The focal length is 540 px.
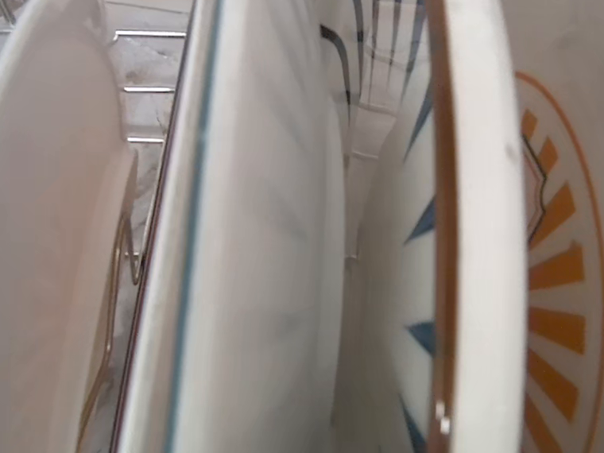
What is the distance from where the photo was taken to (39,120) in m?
0.11

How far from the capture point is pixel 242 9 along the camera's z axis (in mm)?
66

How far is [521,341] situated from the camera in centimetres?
5.4

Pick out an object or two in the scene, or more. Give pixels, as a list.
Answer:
- striped plate (378, 17)

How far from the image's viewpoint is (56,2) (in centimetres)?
11.3
